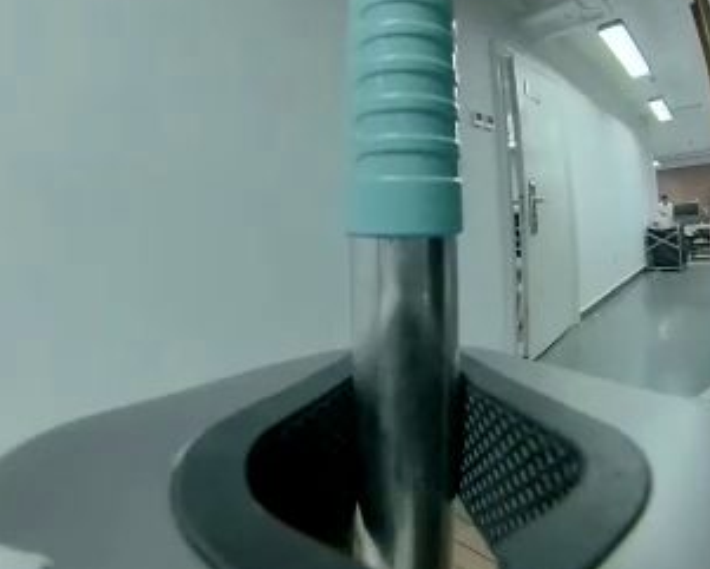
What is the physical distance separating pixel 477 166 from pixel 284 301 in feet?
3.961

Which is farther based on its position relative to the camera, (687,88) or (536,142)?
(687,88)

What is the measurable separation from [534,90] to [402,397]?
253.1cm

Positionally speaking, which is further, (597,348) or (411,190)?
(597,348)

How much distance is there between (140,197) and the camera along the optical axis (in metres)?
0.882

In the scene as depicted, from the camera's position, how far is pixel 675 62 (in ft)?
7.267

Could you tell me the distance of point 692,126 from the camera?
3.139 meters

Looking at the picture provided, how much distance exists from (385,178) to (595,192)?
138.58 inches

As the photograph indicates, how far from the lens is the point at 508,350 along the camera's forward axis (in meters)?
1.964

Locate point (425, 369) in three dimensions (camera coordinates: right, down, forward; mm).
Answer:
(14, 18, 74)

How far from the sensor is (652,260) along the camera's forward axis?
402.6 cm

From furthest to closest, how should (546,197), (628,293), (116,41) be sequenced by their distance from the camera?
(628,293), (546,197), (116,41)

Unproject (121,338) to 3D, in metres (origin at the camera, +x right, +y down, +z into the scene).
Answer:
(-0.617, 0.173, 0.907)

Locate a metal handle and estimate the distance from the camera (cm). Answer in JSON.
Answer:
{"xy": [409, 364], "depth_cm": 7.4}

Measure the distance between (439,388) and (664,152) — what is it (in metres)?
5.991

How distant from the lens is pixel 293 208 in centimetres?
114.6

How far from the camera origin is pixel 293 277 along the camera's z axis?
1177mm

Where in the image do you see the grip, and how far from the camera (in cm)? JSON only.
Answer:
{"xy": [409, 57], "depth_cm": 5.8}

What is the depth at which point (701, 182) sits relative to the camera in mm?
3584
